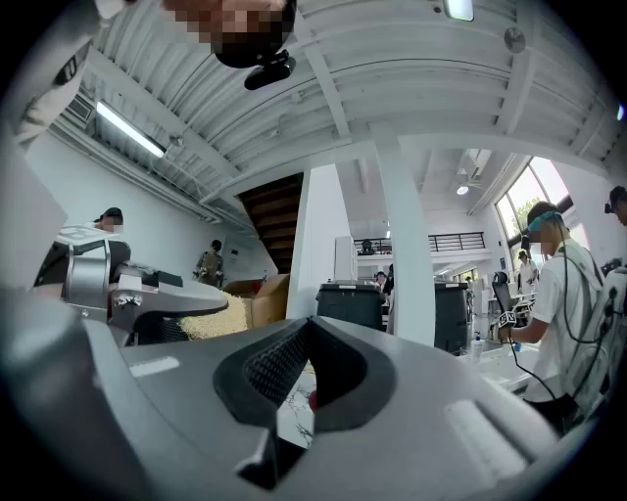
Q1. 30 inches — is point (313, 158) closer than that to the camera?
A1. Nope

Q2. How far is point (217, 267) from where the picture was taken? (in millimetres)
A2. 2811 millimetres

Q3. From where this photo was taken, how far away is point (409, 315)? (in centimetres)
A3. 72.0 centimetres

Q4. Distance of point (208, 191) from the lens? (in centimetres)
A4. 252.5 centimetres

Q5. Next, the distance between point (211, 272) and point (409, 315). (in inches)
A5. 129.0 inches

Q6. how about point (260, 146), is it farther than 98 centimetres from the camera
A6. Yep

